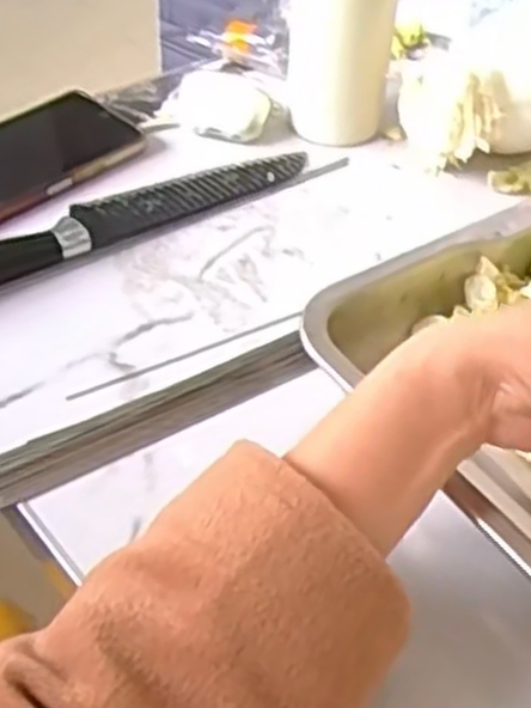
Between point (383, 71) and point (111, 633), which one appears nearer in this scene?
point (111, 633)

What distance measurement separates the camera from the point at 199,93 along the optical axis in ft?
2.256

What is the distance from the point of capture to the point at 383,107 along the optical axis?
0.664 m

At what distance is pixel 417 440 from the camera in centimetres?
34.8

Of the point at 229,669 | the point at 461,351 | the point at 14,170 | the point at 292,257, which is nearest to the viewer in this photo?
the point at 229,669

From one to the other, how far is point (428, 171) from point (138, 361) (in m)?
0.261

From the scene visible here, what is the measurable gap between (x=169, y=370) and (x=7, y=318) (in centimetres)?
10.0

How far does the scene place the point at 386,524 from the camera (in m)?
0.350

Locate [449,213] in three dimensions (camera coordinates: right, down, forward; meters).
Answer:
(0.122, -0.092, 0.627)

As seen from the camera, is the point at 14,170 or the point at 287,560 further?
the point at 14,170

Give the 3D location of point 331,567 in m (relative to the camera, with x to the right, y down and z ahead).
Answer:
(0.023, 0.075, 0.321)

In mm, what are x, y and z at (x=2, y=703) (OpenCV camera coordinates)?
(-86, 115, 302)

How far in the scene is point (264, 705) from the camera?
0.309 metres

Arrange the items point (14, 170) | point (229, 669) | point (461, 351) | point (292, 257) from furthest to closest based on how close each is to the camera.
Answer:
1. point (14, 170)
2. point (292, 257)
3. point (461, 351)
4. point (229, 669)

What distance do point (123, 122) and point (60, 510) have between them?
313 mm

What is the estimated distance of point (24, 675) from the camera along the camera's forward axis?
30.9 centimetres

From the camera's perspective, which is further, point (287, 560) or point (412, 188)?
point (412, 188)

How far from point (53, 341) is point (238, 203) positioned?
0.539 ft

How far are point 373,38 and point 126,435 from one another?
0.315 m

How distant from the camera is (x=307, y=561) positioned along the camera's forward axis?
1.049 ft

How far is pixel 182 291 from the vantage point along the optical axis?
55.1cm

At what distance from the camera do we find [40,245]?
556 mm
